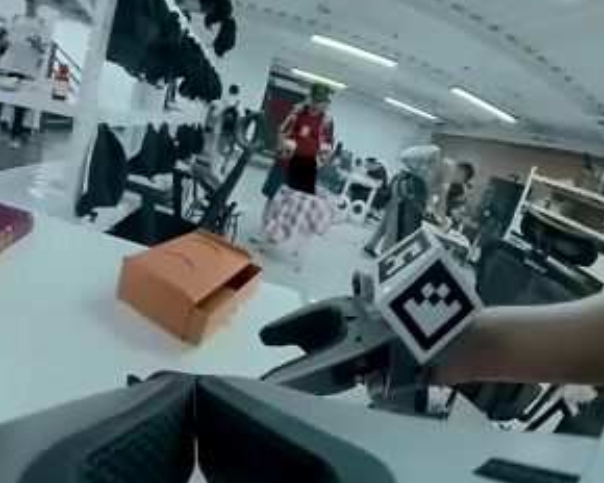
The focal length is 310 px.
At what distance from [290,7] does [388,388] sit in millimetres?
4647

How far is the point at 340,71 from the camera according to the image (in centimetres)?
460.2

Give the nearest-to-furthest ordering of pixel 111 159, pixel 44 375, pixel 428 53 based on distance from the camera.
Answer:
pixel 44 375 < pixel 111 159 < pixel 428 53

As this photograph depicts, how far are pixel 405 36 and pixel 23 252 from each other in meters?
4.643

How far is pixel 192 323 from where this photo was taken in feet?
1.423

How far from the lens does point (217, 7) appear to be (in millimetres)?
1401

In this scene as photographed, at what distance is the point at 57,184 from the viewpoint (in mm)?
983

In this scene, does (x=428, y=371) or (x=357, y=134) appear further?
(x=357, y=134)

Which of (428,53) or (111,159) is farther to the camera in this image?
(428,53)

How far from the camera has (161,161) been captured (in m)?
1.195

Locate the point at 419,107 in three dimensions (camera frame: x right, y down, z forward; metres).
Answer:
(1.954, -2.062, 4.976)

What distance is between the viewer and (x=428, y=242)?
0.862 ft

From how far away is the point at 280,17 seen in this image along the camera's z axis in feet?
13.039

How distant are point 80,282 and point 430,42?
4605mm

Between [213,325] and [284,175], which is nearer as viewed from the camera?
[213,325]

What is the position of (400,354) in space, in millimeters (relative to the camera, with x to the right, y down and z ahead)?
(80, 87, 251)

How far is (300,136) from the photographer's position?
2760 millimetres

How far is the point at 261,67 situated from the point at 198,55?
3500mm

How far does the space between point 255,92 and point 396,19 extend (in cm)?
216.1

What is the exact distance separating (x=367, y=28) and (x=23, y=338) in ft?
15.559

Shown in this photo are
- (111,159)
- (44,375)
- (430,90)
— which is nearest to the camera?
(44,375)

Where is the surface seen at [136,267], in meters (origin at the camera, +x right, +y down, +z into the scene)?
(-0.247, 0.043, 0.431)

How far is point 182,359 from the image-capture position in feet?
1.326
